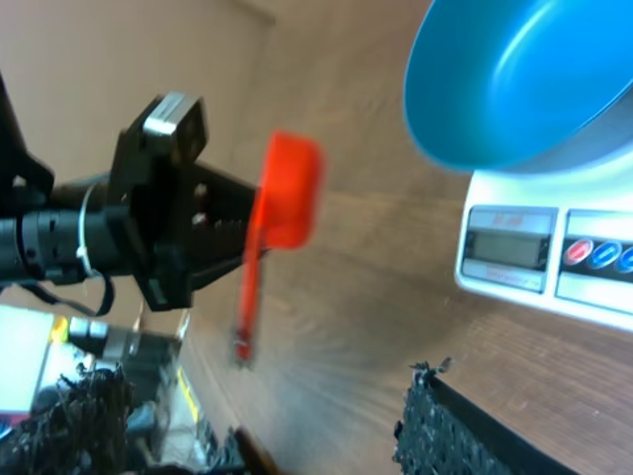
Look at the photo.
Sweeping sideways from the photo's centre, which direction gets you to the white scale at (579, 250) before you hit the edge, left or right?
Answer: right
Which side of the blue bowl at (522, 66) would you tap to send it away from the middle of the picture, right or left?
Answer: left
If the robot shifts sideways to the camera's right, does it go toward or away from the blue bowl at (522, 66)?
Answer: toward
